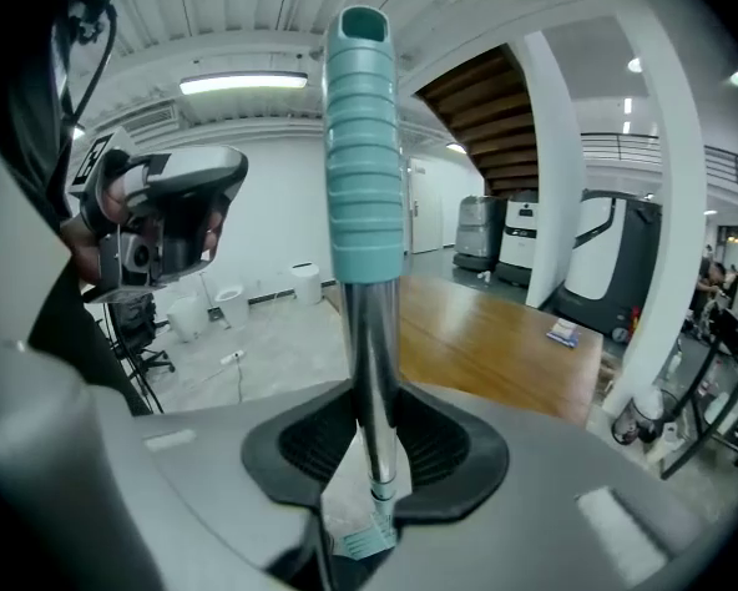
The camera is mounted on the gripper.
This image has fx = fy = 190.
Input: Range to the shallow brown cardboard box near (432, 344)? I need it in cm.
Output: I don't see any shallow brown cardboard box in this image.
